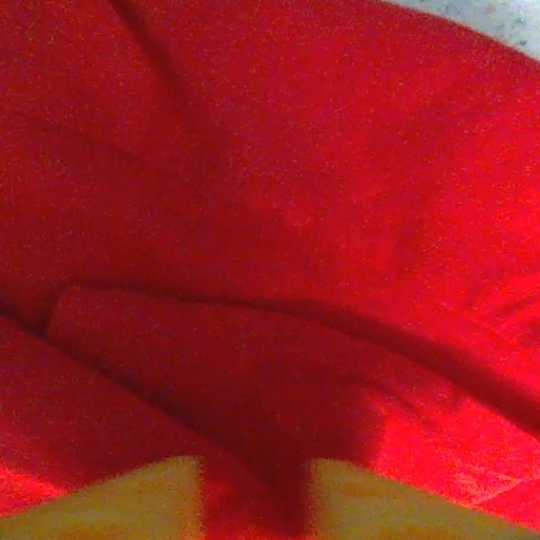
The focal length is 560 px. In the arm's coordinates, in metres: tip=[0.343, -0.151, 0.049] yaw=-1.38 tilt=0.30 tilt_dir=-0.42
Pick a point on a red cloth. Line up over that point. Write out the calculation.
Red cloth: at (146, 203)
Spot straight below the gripper: (250, 479)
Offset right in the image ≈ -0.016 m
Offset up in the image ≈ 0.046 m
Image right, in the arm's axes = (cos(yaw), sin(yaw)) = (cos(-1.38), sin(-1.38)) = (0.190, -0.982)
Image up, in the arm's axes = (-sin(yaw), cos(yaw)) = (0.982, 0.190)
Move = offset right × image right + offset up × image up = -0.016 × (0.190, -0.982) + 0.046 × (0.982, 0.190) = (0.042, 0.024) m
New position = tip + move = (0.343, -0.151) + (0.042, 0.024) = (0.385, -0.127) m
Length of the move = √(0.042² + 0.024²) = 0.048 m
Lined up to begin with (within 0.02 m)? 0.048 ≥ 0.02, so no
